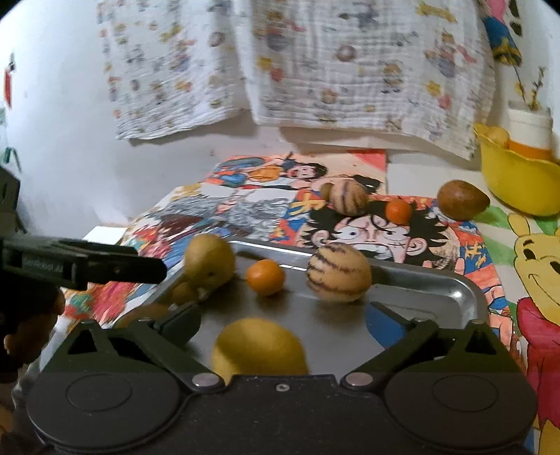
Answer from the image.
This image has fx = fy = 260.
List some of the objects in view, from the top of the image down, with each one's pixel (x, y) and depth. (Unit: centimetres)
white patterned cloth: [172, 66]; 49.4 cm
white patterned cloth: [421, 69]; 32.8 cm
brown avocado-shaped fruit: [325, 189]; 37.5 cm
striped pepino melon: [349, 197]; 31.8 cm
brown avocado-shaped fruit: [459, 200]; 26.9 cm
small orange tangerine: [398, 211]; 29.4 cm
striped pepino melon: [337, 272]; 19.6 cm
small orange tangerine: [265, 277]; 23.1 cm
brown avocado-shaped fruit: [182, 293]; 23.5 cm
gray metal tray: [336, 339]; 19.3 cm

